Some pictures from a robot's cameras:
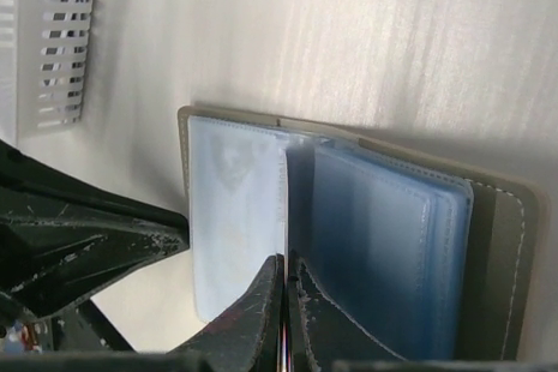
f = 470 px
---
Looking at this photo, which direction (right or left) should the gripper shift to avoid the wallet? left
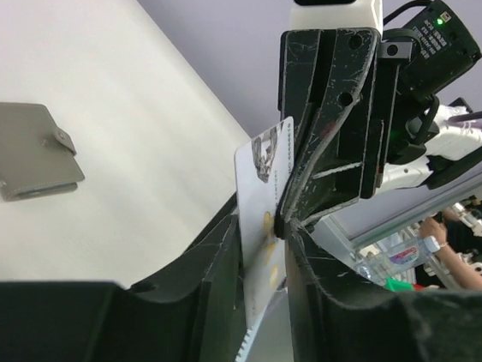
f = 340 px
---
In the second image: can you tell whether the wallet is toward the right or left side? left
